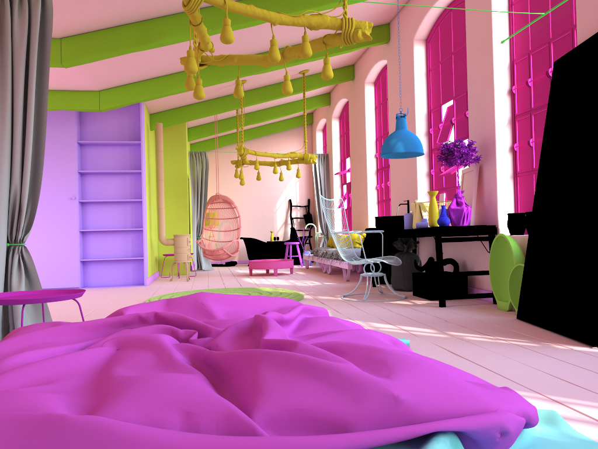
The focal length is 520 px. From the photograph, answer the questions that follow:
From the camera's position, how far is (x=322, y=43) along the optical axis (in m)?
4.29

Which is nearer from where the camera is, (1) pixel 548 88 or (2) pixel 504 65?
(1) pixel 548 88

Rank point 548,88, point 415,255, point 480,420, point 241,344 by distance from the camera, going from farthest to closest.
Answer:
point 415,255, point 548,88, point 241,344, point 480,420

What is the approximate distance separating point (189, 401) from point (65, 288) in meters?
7.76

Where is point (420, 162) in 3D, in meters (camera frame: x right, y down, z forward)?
(1.74, -0.97, 7.43)

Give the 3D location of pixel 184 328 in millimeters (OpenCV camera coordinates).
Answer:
(-461, 396, 2089)

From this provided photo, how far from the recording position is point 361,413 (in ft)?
4.23

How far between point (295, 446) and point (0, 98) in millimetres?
3758

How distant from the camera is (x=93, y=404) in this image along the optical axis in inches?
49.3

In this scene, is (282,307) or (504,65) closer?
(282,307)

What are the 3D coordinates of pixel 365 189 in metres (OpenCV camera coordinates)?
(1.26, -0.77, 9.78)

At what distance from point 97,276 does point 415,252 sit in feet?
16.7

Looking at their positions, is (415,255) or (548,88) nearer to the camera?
(548,88)

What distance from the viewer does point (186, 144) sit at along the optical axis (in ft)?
35.0

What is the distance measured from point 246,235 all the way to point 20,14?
1039 centimetres

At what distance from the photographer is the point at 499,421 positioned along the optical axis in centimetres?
140

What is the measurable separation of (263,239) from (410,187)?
7118mm

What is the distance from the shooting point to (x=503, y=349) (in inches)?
131

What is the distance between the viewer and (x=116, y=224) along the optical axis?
8.54 m

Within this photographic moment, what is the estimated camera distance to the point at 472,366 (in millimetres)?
2935

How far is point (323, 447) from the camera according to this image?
3.81 feet

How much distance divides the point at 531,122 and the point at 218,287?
488 cm

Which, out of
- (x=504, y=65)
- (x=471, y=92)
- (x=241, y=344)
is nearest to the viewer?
(x=241, y=344)
